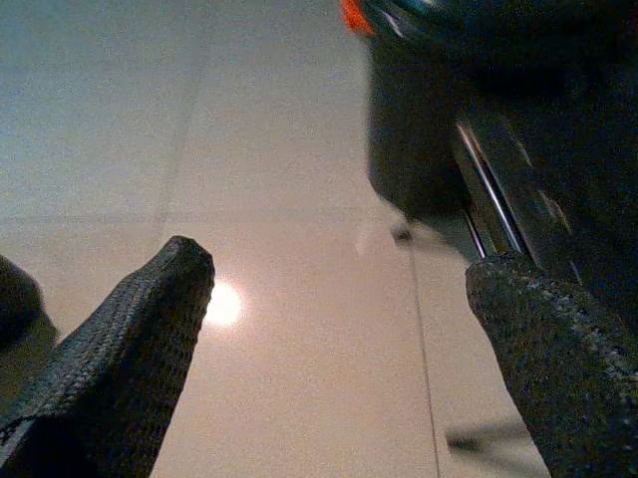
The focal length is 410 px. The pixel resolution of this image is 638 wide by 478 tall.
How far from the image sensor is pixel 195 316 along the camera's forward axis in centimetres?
9.1

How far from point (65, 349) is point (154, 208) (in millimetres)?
971

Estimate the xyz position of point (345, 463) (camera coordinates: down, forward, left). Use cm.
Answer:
(39.9, 70.1, -4.5)

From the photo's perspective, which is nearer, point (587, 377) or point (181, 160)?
point (587, 377)

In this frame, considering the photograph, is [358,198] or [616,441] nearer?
[616,441]

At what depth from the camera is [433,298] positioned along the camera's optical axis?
2.698 ft

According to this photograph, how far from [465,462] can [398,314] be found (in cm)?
27.8

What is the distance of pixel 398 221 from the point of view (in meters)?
0.906

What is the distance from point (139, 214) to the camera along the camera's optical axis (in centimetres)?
96.0

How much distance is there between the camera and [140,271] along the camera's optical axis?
8.4 centimetres

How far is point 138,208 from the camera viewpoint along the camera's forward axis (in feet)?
3.177

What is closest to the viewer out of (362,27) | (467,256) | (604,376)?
(604,376)

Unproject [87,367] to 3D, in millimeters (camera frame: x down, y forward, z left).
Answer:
(20, 60, 35)

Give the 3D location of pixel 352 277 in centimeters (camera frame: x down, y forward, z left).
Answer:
(9.1, 85.3, -6.9)

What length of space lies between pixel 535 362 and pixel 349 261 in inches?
31.21

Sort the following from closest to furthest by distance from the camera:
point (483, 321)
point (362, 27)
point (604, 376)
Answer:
point (604, 376)
point (483, 321)
point (362, 27)

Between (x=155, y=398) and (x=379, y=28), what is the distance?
0.556m

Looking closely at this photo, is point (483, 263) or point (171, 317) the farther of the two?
point (483, 263)

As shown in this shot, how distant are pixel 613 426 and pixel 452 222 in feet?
2.832

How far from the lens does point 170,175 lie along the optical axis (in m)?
1.009

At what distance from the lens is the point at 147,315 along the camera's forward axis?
70mm

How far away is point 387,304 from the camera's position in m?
0.823
